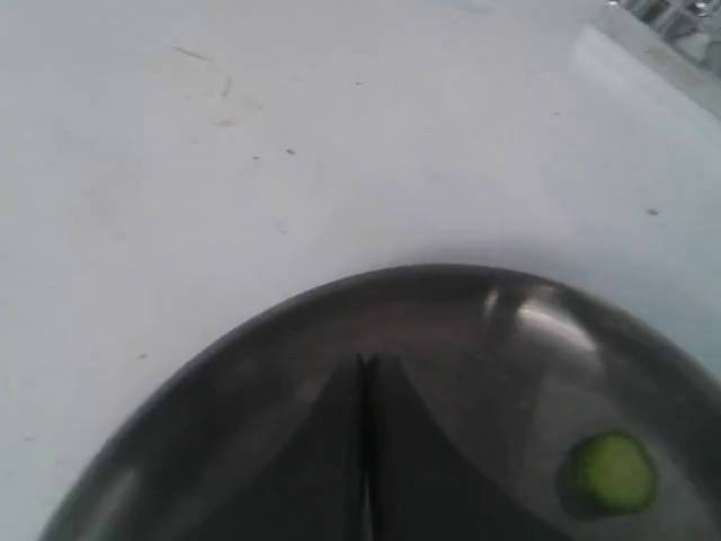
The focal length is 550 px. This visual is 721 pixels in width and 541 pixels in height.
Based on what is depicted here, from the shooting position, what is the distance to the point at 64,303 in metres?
0.192

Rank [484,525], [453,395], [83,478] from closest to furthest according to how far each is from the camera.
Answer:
[484,525] < [83,478] < [453,395]

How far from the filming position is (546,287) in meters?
0.222

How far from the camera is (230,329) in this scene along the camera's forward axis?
0.638ft

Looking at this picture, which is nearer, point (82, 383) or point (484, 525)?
point (484, 525)

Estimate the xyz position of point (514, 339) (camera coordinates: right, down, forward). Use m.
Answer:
(0.059, 0.036, 0.211)

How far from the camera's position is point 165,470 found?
0.561 feet

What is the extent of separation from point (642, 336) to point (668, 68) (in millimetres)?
141

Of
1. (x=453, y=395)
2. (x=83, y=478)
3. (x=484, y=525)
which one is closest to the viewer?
(x=484, y=525)

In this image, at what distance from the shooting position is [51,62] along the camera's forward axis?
23.2cm

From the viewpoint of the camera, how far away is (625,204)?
246 mm

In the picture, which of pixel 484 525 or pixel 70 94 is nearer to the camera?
pixel 484 525

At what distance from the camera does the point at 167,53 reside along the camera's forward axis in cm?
24.0

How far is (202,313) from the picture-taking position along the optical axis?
19.5 centimetres

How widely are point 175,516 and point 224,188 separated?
115 millimetres

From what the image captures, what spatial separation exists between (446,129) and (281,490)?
202 mm

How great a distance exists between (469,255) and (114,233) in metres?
0.135

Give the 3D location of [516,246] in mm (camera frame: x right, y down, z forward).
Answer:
(65, 0, 228)

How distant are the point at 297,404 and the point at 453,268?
0.079m

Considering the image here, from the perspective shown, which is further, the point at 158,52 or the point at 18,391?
the point at 158,52

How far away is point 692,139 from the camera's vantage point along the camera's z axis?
26.7 centimetres

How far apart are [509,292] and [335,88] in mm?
115

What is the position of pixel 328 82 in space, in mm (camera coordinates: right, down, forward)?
(-13, -72, 246)
